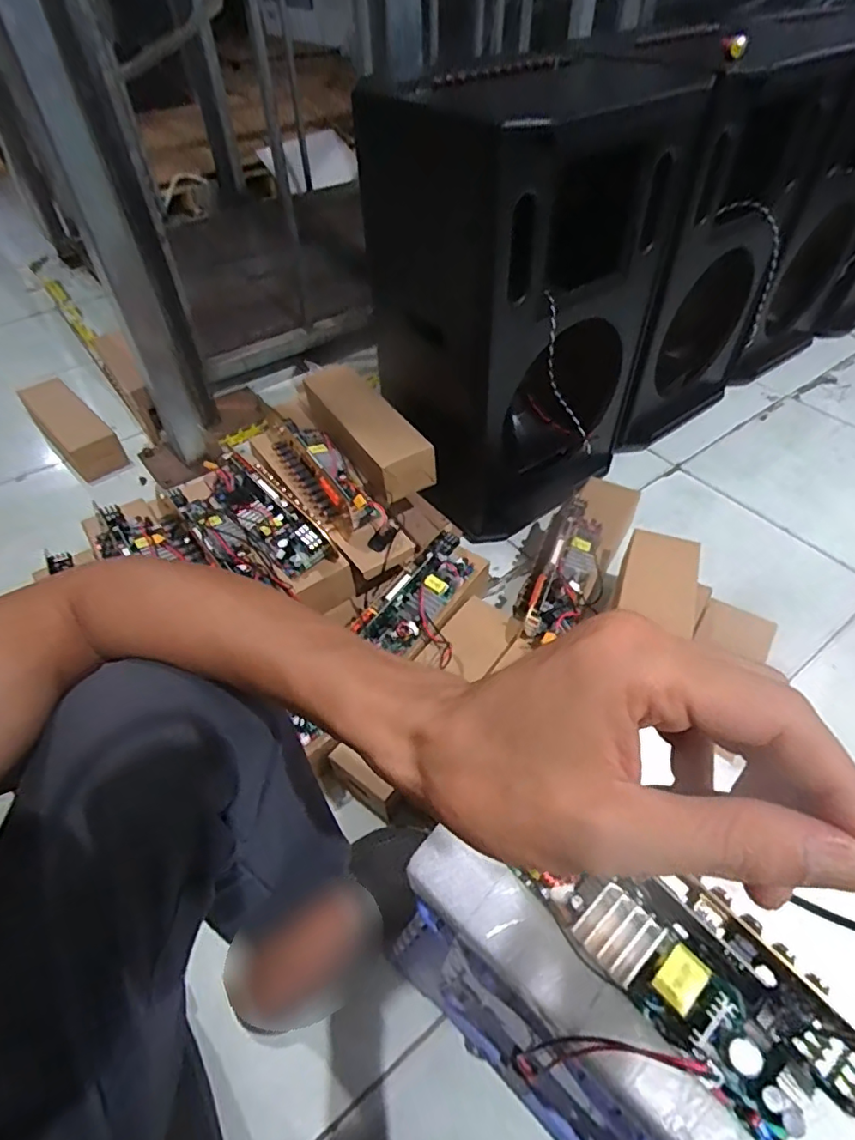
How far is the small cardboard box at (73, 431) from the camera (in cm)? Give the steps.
Endpoints: (37, 384), (112, 475)
Physical size: about 24.6 cm
Size in the image = sqrt((112 - 37)^2 + (475 - 384)^2) = 118 px
Focal length: about 560 px
Depth = focal length * physical size / size in the image = 560 * 24.6 / 118 = 116.7 cm
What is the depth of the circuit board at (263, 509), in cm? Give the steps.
Endpoints: (210, 465), (310, 570)
Physical size: about 20.6 cm
Size in the image = sqrt((310 - 210)^2 + (570 - 465)^2) = 145 px
Depth = focal length * physical size / size in the image = 560 * 20.6 / 145 = 79.6 cm
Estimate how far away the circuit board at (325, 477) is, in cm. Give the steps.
Endpoints: (282, 422), (383, 550)
Physical size: about 25.0 cm
Size in the image = sqrt((383 - 282)^2 + (550 - 422)^2) = 163 px
Depth = focal length * physical size / size in the image = 560 * 25.0 / 163 = 85.9 cm
